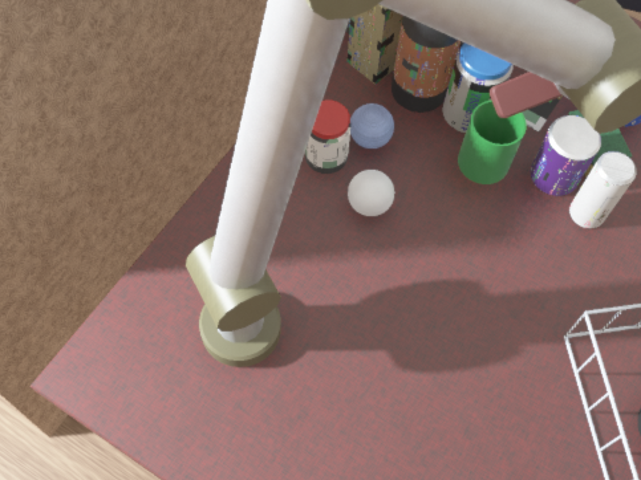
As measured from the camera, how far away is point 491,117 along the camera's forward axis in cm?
121.6

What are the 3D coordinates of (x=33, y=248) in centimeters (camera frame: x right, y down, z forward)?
(-48.2, 1.4, 141.5)

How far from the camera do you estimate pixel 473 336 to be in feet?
3.73

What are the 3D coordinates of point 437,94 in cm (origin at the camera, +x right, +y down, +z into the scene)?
(17.7, -22.1, 126.3)

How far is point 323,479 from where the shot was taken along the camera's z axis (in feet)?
3.44

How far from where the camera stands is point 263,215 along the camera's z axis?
0.81 m

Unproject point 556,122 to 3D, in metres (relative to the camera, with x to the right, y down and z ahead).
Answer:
(0.331, -0.165, 1.162)

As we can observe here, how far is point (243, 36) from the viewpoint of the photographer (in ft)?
5.52

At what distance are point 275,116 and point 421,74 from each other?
0.57m

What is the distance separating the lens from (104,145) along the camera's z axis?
4.709 ft

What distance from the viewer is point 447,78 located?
1.25 metres

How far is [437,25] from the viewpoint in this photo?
2.032ft

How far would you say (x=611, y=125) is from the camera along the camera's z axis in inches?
28.33
